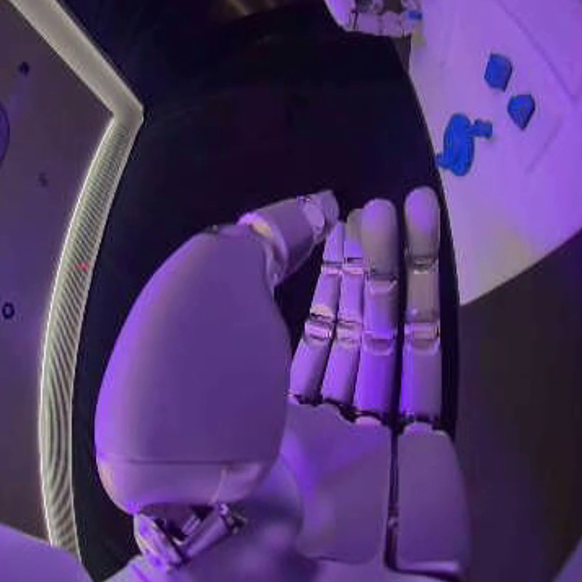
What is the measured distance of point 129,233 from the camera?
1041 mm

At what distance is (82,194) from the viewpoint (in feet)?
3.28

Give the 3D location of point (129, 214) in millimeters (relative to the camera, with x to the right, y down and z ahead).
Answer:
(-994, -370, 1077)

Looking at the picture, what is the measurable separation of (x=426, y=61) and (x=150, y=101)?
6.452 ft

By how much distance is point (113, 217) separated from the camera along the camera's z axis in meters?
1.17

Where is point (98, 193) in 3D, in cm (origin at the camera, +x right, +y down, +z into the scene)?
(-138.1, -55.0, 111.4)

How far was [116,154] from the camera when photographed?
117.9 centimetres

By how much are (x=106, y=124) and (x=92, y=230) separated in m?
0.68

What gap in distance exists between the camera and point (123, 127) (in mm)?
1175

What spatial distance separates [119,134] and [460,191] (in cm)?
199.7

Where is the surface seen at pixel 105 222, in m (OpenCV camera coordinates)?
(-1.338, -0.380, 1.178)

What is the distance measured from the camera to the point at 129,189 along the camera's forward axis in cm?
113.5

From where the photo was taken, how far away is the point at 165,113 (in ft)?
3.77

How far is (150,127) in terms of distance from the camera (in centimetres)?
119.2

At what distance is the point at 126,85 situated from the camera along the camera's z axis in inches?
42.50
